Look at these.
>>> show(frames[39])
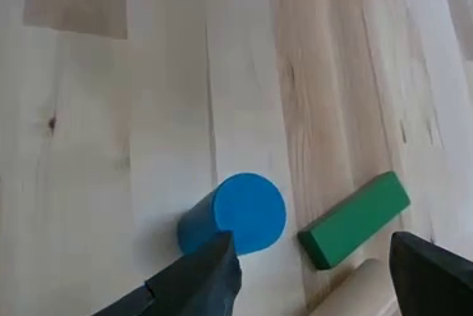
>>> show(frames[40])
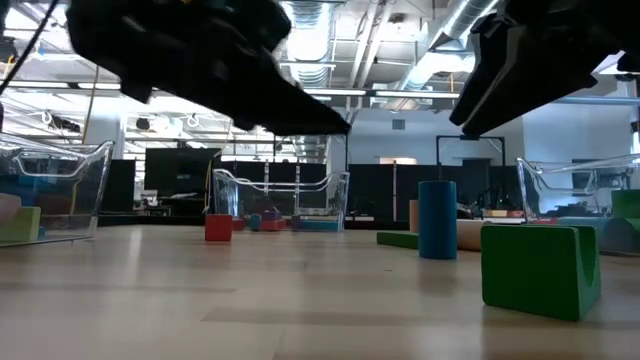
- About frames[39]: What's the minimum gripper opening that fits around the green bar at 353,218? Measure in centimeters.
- Roughly 2.6cm.
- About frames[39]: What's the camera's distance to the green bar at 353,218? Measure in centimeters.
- Roughly 23.3cm.
